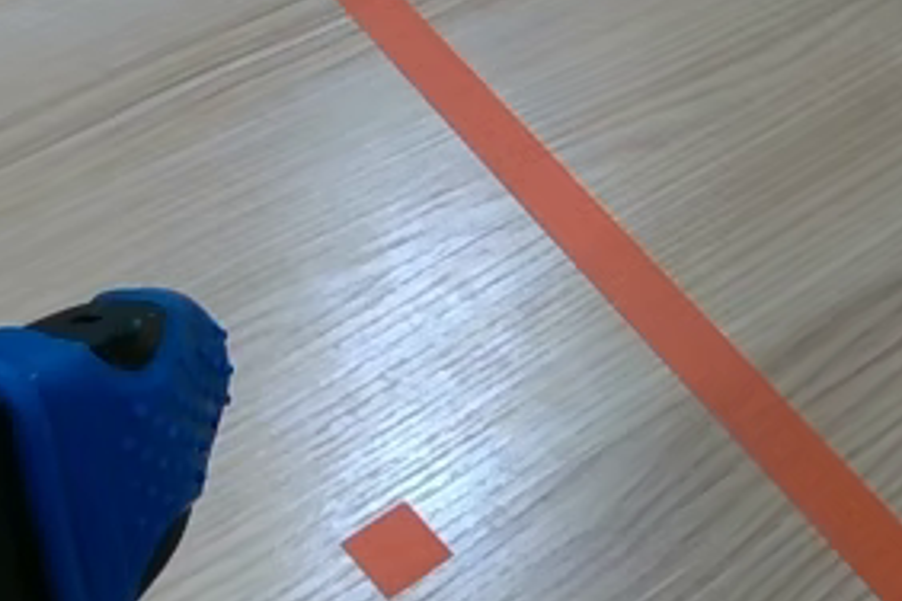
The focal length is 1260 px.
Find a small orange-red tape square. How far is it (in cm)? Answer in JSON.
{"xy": [391, 548], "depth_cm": 31.3}
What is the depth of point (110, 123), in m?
0.390
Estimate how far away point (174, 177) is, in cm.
37.8
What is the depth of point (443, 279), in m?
0.361
